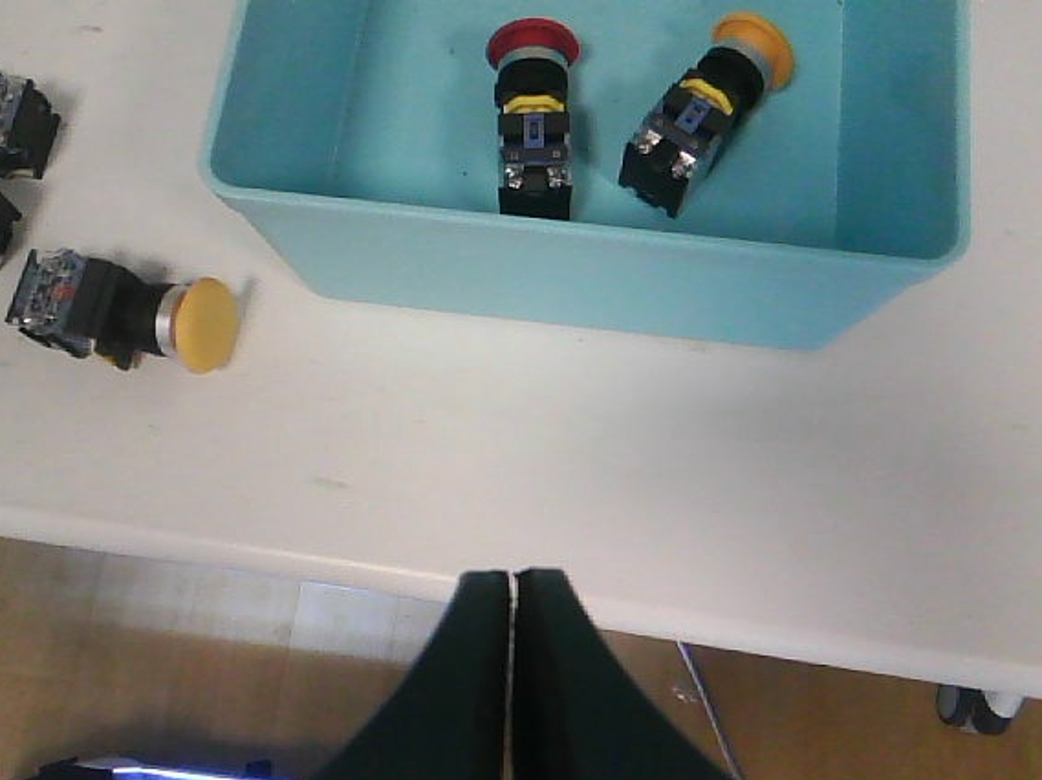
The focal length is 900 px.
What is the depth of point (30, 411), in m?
0.378
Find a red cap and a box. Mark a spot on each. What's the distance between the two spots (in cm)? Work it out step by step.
Red cap: pixel (524, 32), depth ≈ 37.2 cm
Box: pixel (350, 141), depth ≈ 40.4 cm
Difference in the image plane ≈ 8.5 cm
Depth difference = 40.4 - 37.2 = 3.2 cm
Straight-line distance = sqrt(difference in the image plane^2 + depth difference^2) = sqrt(8.5^2 + 3.2^2) = 9.1 cm
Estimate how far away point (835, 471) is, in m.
0.365
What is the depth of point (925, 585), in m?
0.353
